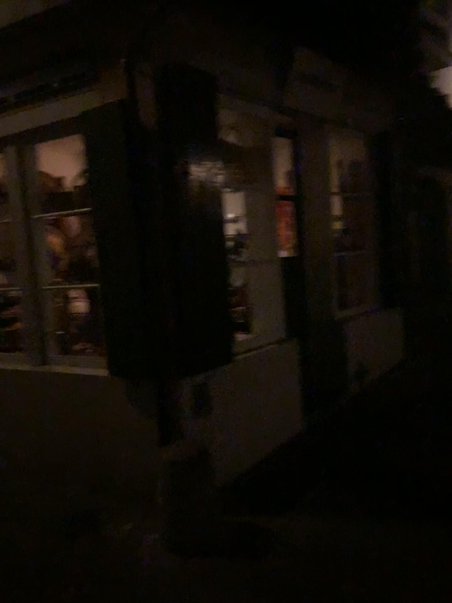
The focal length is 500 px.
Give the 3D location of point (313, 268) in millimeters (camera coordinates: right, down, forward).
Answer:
(791, -236, 4508)

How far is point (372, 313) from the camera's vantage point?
4.75m

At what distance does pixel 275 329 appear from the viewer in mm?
4137

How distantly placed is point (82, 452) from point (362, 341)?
2640 millimetres

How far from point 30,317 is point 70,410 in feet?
2.39

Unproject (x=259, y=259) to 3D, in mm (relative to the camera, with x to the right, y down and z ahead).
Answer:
(277, -291, 4094)

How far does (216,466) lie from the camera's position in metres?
3.11

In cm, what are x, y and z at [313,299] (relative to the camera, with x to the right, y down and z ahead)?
(79, 4, 452)

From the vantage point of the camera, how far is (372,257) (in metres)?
4.86

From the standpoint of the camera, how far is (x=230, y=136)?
3863 millimetres

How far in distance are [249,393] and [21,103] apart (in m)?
2.44

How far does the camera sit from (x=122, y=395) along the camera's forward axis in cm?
312

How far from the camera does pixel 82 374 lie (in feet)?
10.5

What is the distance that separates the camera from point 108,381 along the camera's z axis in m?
3.17

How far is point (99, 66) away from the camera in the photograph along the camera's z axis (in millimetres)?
2875
